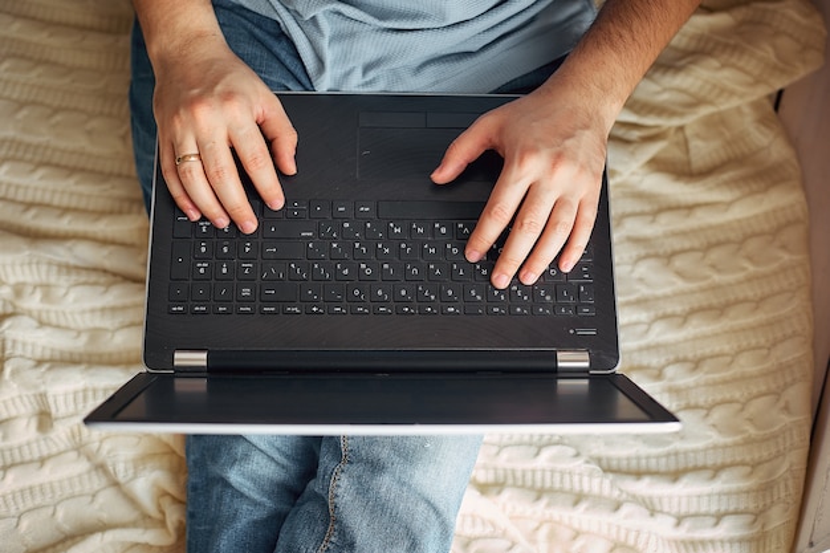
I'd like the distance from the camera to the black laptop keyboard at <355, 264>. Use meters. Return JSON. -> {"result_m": 1.057}
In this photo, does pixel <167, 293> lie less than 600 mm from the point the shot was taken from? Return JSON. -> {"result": false}
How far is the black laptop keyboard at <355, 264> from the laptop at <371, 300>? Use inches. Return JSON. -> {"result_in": 1.3}
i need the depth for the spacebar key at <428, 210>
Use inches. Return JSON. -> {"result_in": 42.0}
